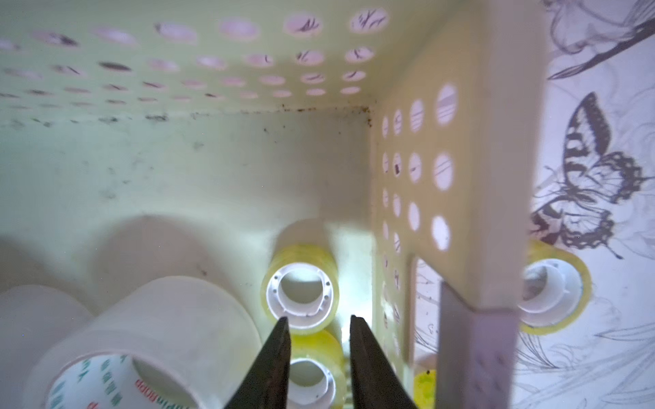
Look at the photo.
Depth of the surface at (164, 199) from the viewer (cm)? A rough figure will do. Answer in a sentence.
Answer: The distance between the lens and the surface at (164, 199) is 13 cm.
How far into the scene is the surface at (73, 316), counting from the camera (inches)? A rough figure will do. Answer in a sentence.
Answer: From the viewpoint of this photo, the surface at (73, 316) is 6 in away.
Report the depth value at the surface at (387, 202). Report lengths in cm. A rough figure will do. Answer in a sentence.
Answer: The distance from the camera to the surface at (387, 202) is 10 cm.
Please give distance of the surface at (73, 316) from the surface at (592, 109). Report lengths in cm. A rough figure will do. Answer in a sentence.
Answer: The distance from the surface at (73, 316) to the surface at (592, 109) is 32 cm.
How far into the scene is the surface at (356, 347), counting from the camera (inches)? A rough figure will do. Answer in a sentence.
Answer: The estimated depth of the surface at (356, 347) from the camera is 3 in.
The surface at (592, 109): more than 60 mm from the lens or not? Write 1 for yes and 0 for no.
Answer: 1
